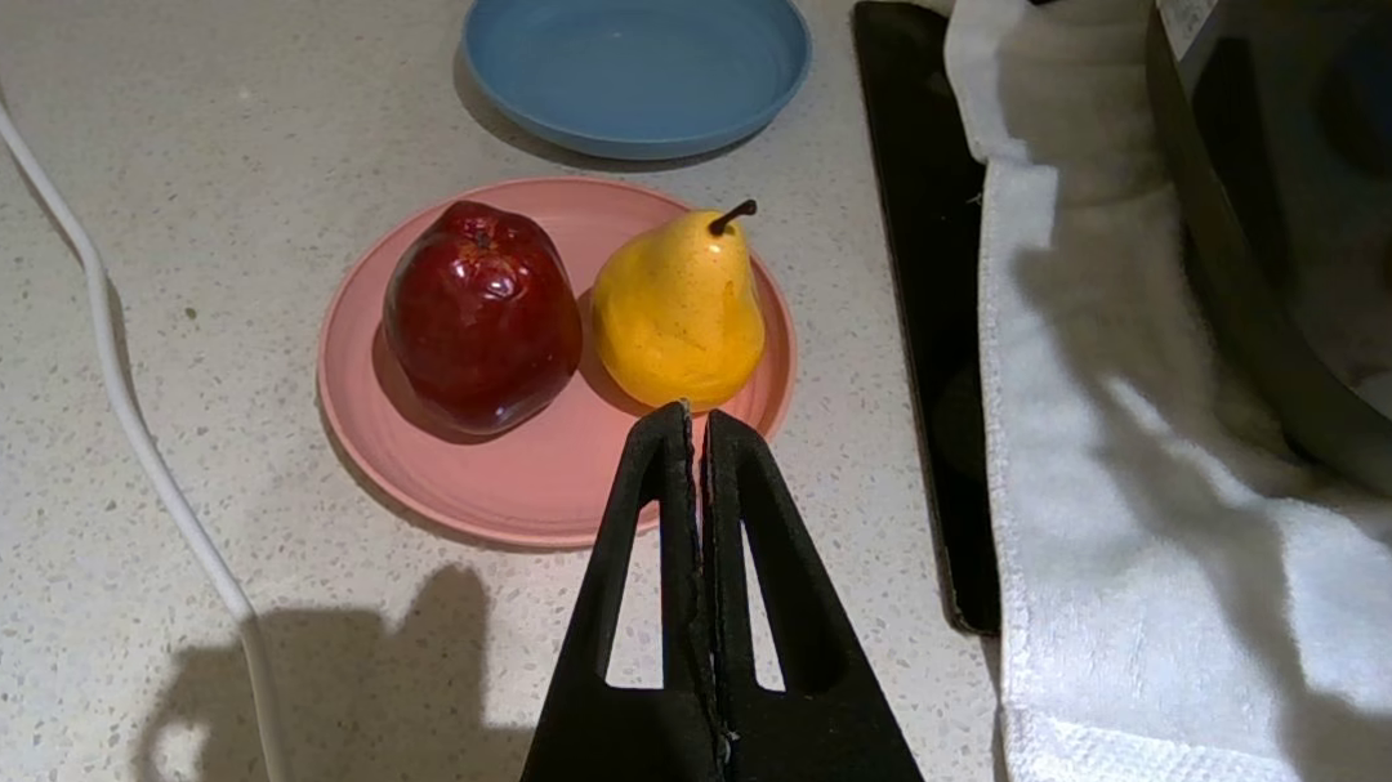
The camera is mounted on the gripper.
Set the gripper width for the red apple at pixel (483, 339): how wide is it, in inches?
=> 2.7 inches or so.
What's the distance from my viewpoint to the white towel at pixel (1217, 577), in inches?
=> I'd estimate 12.6 inches.
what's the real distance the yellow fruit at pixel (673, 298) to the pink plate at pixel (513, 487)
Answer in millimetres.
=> Roughly 97 millimetres in a straight line.
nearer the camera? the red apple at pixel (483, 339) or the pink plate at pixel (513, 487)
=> The red apple is the nearer one.
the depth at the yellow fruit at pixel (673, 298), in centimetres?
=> Looks like 30.6 centimetres.
